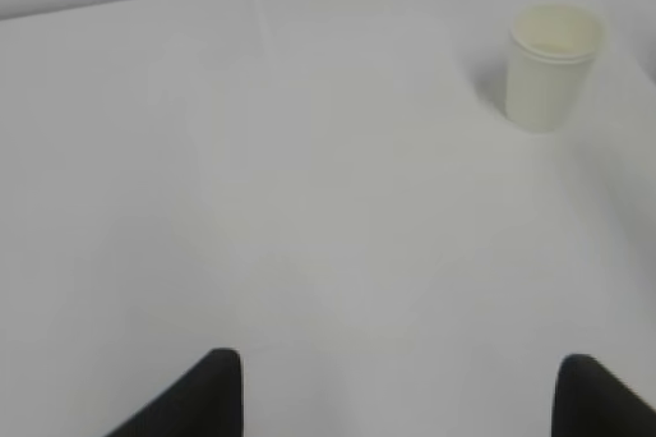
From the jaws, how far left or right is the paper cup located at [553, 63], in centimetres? Just about 11.3 cm right.
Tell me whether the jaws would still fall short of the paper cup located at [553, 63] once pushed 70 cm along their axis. Nope
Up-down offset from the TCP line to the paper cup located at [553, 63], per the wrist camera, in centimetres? Just 0.6 cm up.
